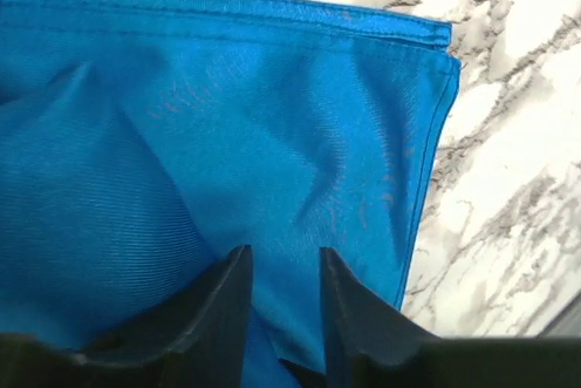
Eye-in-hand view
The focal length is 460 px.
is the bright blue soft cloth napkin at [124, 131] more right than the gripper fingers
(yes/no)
No
